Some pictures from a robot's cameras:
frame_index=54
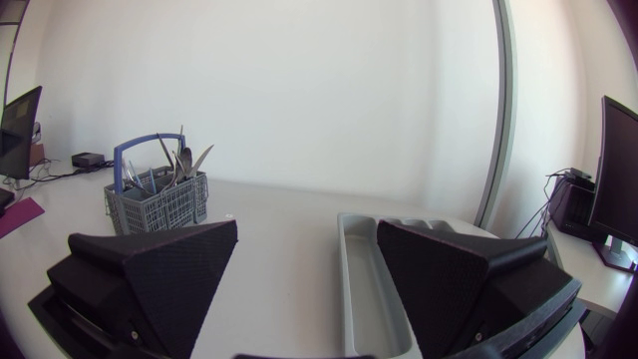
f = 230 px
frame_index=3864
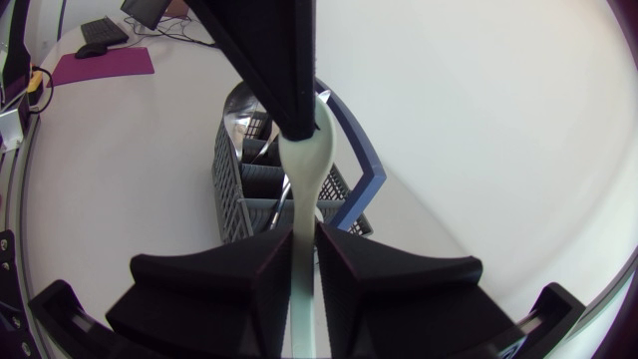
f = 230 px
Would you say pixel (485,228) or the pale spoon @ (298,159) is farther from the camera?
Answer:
pixel (485,228)
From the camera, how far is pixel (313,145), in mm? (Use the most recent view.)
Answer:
93 millimetres
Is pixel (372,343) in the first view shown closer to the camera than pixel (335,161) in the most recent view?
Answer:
yes
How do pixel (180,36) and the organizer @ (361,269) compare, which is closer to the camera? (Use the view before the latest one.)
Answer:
the organizer @ (361,269)
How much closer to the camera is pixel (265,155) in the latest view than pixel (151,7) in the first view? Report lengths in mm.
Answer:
366 millimetres
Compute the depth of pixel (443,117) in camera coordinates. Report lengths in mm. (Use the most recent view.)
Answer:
584 millimetres
